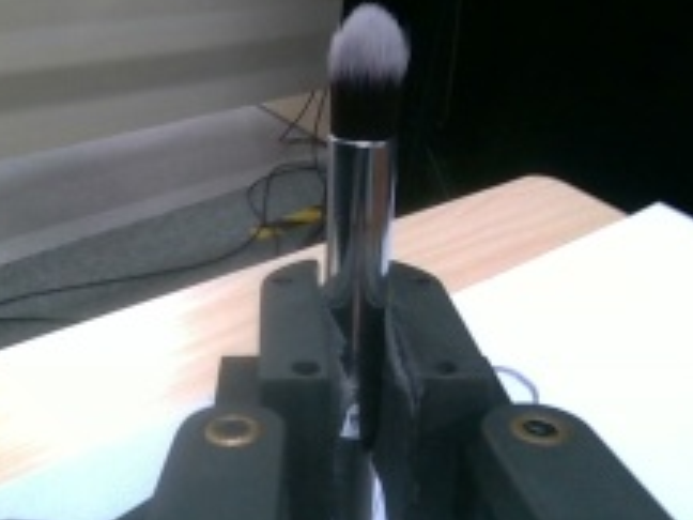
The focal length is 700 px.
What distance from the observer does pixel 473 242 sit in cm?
50.8

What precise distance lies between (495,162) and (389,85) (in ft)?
4.434

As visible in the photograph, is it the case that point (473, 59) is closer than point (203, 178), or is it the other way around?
point (473, 59)

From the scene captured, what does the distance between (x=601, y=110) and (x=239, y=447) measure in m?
1.203

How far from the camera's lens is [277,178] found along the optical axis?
199.9 centimetres

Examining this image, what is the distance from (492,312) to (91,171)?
1491 mm

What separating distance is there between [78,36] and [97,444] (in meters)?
1.198

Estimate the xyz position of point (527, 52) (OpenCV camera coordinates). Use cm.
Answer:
(31.2, -36.0, 125.4)

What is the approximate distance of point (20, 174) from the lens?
1.565 metres

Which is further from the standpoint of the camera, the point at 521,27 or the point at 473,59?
the point at 473,59

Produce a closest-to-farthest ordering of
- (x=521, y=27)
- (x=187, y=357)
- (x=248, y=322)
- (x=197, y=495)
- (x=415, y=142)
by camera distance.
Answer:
(x=197, y=495) < (x=187, y=357) < (x=248, y=322) < (x=521, y=27) < (x=415, y=142)

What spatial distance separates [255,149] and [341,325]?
1969mm

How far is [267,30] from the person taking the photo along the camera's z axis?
1632 mm

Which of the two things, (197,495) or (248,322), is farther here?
(248,322)

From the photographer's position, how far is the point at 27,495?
0.257m

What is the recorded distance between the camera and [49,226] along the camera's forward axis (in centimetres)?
156.6

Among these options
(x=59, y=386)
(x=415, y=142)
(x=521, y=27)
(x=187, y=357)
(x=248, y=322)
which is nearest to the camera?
(x=59, y=386)

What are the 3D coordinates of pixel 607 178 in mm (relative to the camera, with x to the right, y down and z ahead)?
(425, -133, 1190)

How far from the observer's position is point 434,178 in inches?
60.44

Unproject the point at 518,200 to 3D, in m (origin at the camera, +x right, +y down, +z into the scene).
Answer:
(0.135, -0.047, 0.572)

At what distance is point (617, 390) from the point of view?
0.367 meters

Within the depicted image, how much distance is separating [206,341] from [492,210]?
269 mm

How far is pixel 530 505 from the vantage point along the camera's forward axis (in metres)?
0.061
